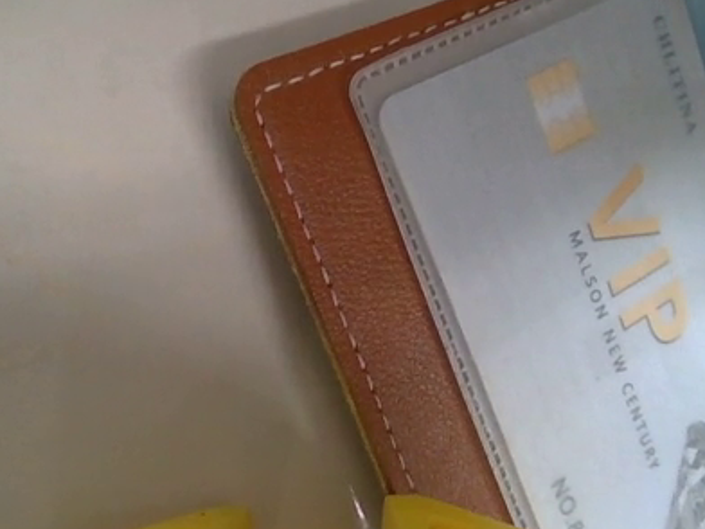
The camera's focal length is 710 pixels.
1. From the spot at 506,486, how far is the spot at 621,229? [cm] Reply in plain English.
Close to 4.1 centimetres.
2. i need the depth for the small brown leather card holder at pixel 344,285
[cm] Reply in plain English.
That's 8.9 centimetres.
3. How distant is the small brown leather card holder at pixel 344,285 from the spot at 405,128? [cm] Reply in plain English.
Roughly 2.2 centimetres.
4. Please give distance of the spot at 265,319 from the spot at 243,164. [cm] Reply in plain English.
2.0 centimetres or so.
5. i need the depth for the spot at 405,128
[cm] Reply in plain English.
Somewhere near 9.2 centimetres.
